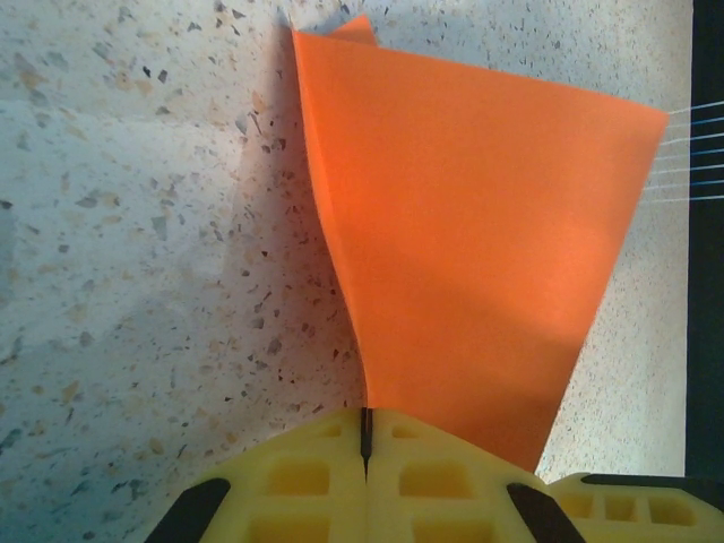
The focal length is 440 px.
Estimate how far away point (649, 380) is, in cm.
37.8
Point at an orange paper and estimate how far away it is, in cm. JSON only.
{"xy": [476, 189], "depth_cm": 11.1}
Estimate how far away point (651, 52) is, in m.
0.345
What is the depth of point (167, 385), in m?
0.082
